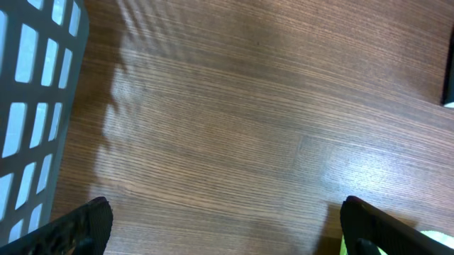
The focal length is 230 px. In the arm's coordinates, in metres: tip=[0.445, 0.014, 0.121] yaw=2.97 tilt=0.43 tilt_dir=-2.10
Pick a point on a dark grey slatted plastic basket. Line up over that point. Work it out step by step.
Dark grey slatted plastic basket: pixel (43, 24)
Spot straight below the gripper: (205, 155)
Gap right in the image ≈ -0.098 m
Gap up in the image ≈ 0.090 m
Image right, in the arm's axes = (cos(yaw), sin(yaw)) = (cos(2.97), sin(2.97)) = (-0.985, 0.171)
Image up, in the arm's axes = (-sin(yaw), cos(yaw)) = (-0.171, -0.985)
Move = gap right × image right + gap up × image up = -0.098 × (-0.985, 0.171) + 0.090 × (-0.171, -0.985) = (0.081, -0.105) m
Goal = tip + move = (0.445, 0.014) + (0.081, -0.105) = (0.526, -0.091) m
Length of the move = √(0.081² + (-0.105)²) = 0.133 m
Lined up to begin with (within 0.02 m)? 0.133 ≥ 0.02, so no
